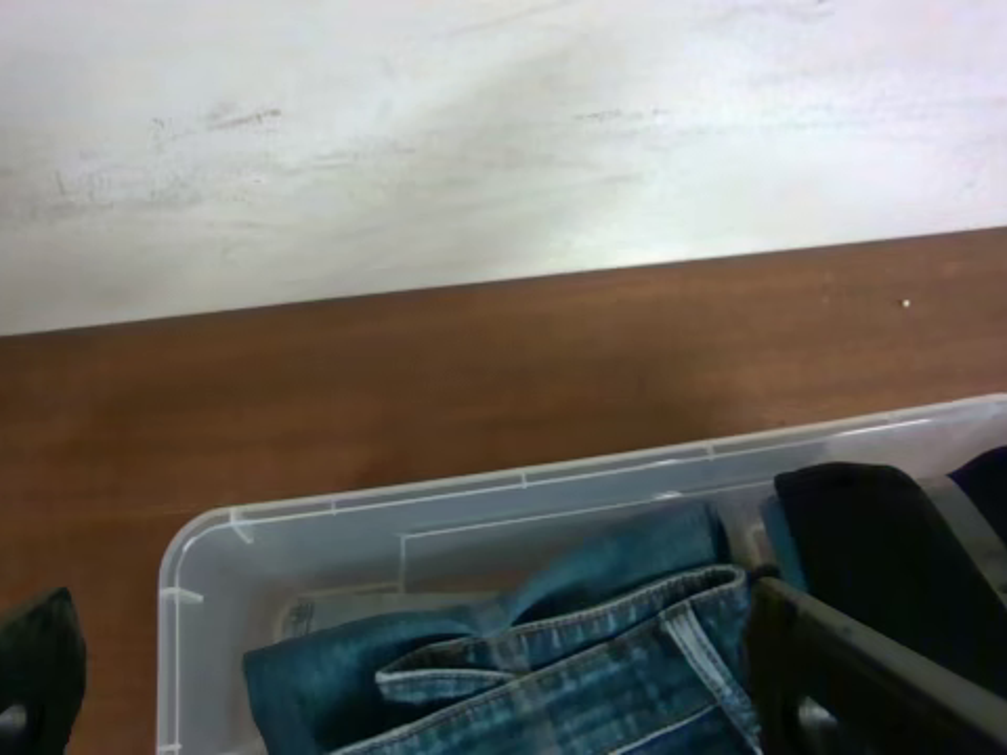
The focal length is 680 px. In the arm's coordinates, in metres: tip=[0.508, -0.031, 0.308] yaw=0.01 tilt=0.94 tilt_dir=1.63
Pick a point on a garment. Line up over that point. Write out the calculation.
Garment: pixel (338, 684)
Going straight down, the gripper lands at: (442, 697)
Gap right in the picture ≈ -0.044 m
Gap up in the picture ≈ 0.005 m
Picture right, in the arm's axes = (cos(yaw), sin(yaw)) = (cos(0.01), sin(0.01)) = (1.000, 0.010)
Picture up, in the arm's axes = (-sin(yaw), cos(yaw)) = (-0.010, 1.000)
Move = gap right × picture right + gap up × picture up = -0.044 × (1.000, 0.010) + 0.005 × (-0.010, 1.000) = (-0.044, 0.005) m
Target = tip + move = (0.508, -0.031) + (-0.044, 0.005) = (0.464, -0.026) m
Distance to move = √((-0.044)² + 0.005²) = 0.044 m
Lined up already (within 0.02 m)? 0.044 ≥ 0.02, so no
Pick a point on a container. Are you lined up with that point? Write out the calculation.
Container: pixel (426, 535)
Going straight down, the gripper lands at: (442, 697)
Gap right in the picture ≈ -0.007 m
Gap up in the picture ≈ 0.068 m
Picture right, in the arm's axes = (cos(yaw), sin(yaw)) = (cos(0.01), sin(0.01)) = (1.000, 0.010)
Picture up, in the arm's axes = (-sin(yaw), cos(yaw)) = (-0.010, 1.000)
Move = gap right × picture right + gap up × picture up = -0.007 × (1.000, 0.010) + 0.068 × (-0.010, 1.000) = (-0.008, 0.068) m
Target = tip + move = (0.508, -0.031) + (-0.008, 0.068) = (0.500, 0.037) m
Distance to move = √((-0.008)² + 0.068²) = 0.068 m
Lined up (within 0.02 m)? 0.068 ≥ 0.02, so no
